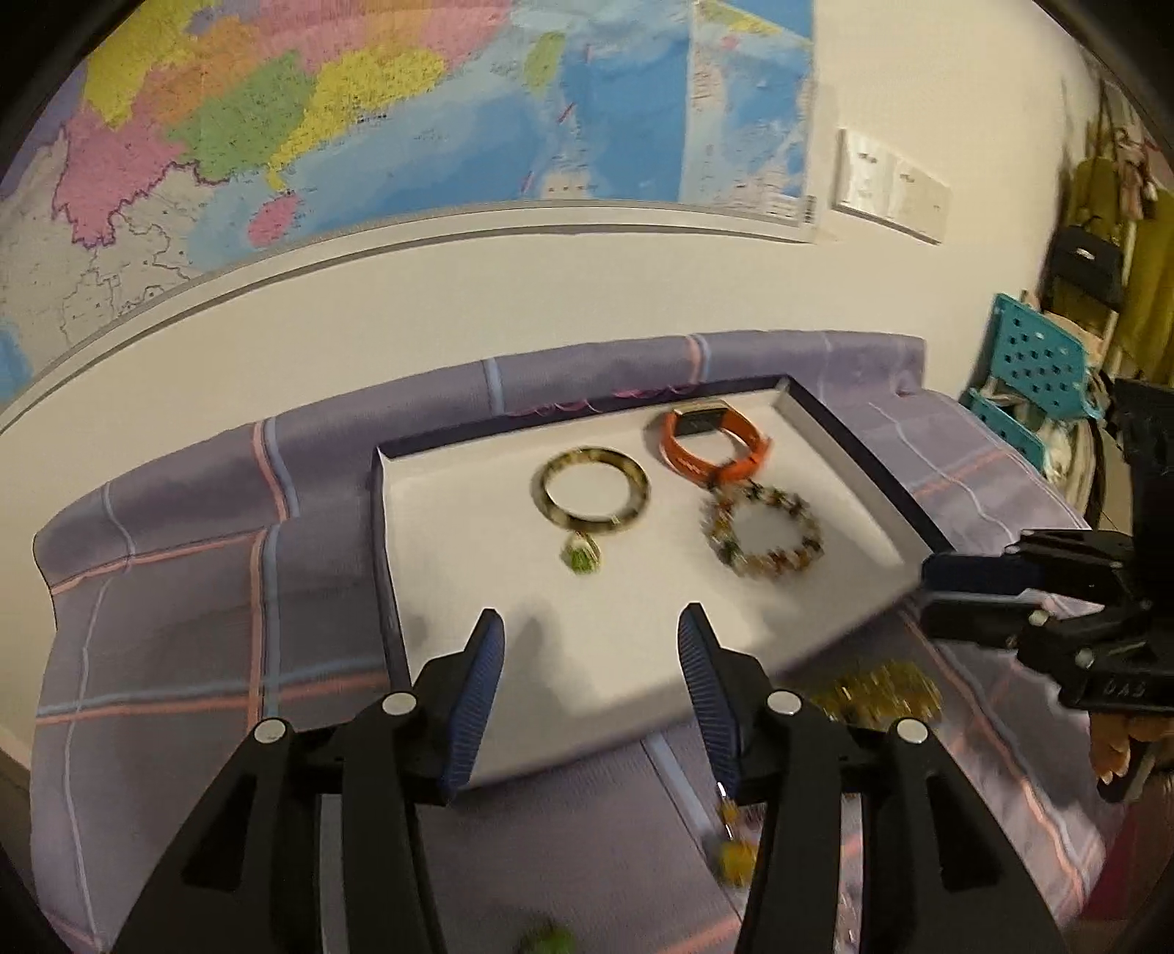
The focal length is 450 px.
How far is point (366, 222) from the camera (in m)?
0.210
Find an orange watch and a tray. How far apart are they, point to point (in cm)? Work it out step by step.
Orange watch: at (715, 415), depth ≈ 29.2 cm
Tray: at (593, 671), depth ≈ 18.5 cm
Offset in the image plane ≈ 15.7 cm
Depth offset = 29.2 - 18.5 = 10.7 cm
Straight-line distance = √(offset in the image plane² + depth offset²) = √(15.7² + 10.7²) = 19.0 cm
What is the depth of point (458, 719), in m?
0.076
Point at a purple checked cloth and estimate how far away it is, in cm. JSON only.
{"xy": [210, 581], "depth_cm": 19.9}
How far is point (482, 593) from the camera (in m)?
0.208
